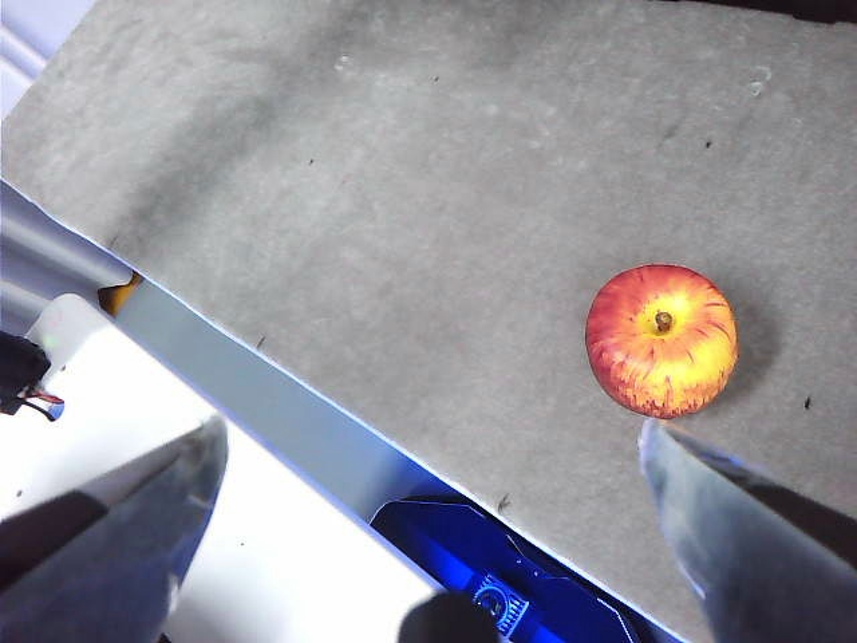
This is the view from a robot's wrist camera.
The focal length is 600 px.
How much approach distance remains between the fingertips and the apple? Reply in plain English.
It's 13.8 cm.
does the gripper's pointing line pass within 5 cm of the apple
no
